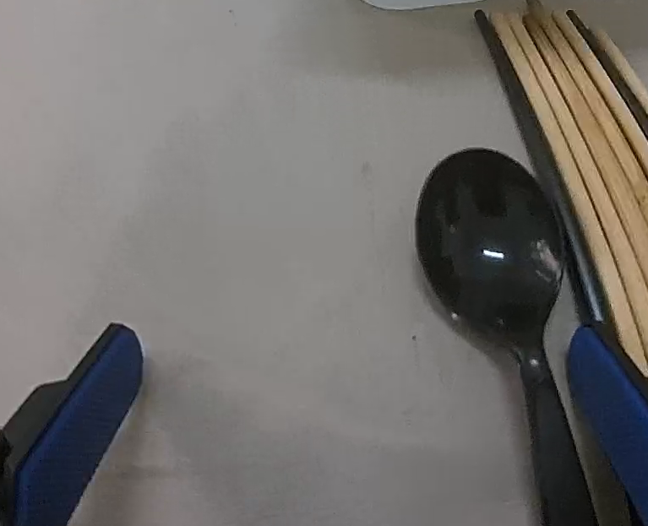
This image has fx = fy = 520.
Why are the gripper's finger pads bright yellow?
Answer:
The gripper's finger pads aren't yellow; they are blue.
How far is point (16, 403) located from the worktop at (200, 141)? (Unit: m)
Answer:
0.093 metres
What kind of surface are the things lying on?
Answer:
A plain, light grey surface
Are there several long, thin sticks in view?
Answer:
Yes, there are.
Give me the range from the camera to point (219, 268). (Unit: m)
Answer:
0.128 metres
